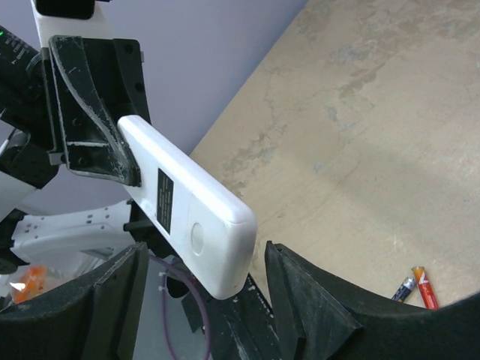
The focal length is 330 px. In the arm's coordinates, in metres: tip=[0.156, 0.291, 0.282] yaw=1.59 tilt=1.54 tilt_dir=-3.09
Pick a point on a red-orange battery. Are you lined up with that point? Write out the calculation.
Red-orange battery: pixel (424, 285)
Where the gripper would land, going straight down: (212, 245)
Gap right in the picture ≈ 0.023 m
Gap up in the picture ≈ 0.048 m (as if seen from straight overhead; perspective puts the point's pixel below the landing spot)
Picture right, in the arm's axes = (cos(yaw), sin(yaw)) = (cos(1.59), sin(1.59)) = (-0.019, 1.000)
Picture up, in the arm's axes = (-sin(yaw), cos(yaw)) = (-1.000, -0.019)
Move = gap right * picture right + gap up * picture up = 0.023 * (-0.019, 1.000) + 0.048 * (-1.000, -0.019) = (-0.048, 0.022) m
Target = tip + move = (0.156, 0.291) + (-0.048, 0.022) = (0.108, 0.313) m
Distance to move = sqrt((-0.048)^2 + 0.022^2) = 0.053 m
Lined up (within 0.02 m)? 0.053 >= 0.02, so no
